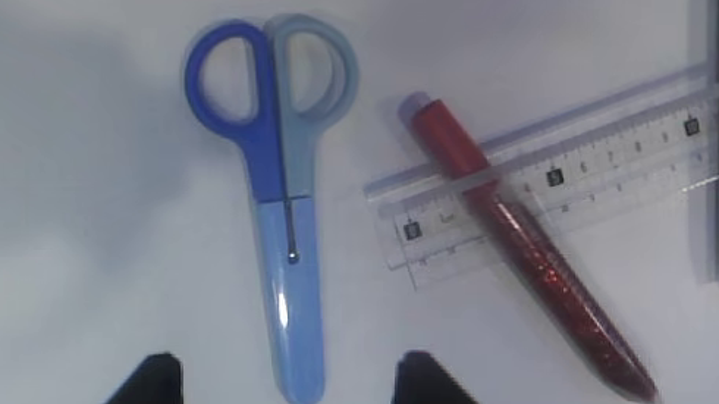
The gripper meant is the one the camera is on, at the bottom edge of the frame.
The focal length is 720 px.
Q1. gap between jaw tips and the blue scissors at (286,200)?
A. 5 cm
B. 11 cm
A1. B

